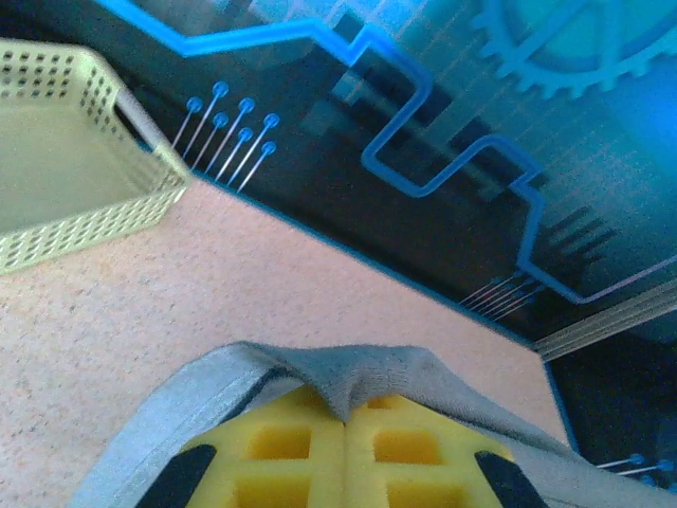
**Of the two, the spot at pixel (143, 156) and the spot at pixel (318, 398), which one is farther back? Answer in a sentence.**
The more distant is the spot at pixel (143, 156).

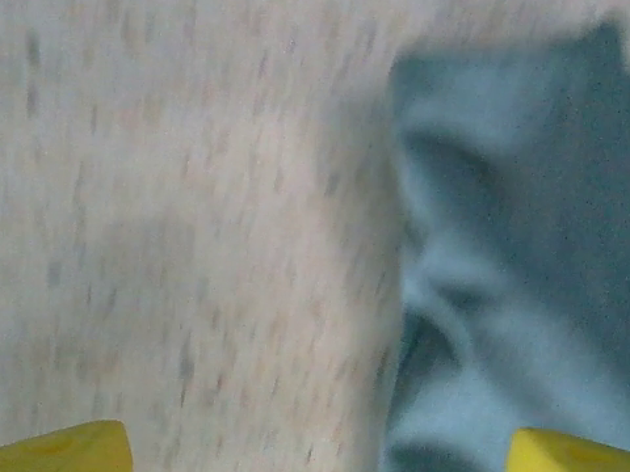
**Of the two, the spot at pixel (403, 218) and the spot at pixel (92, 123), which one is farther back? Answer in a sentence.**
The more distant is the spot at pixel (403, 218).

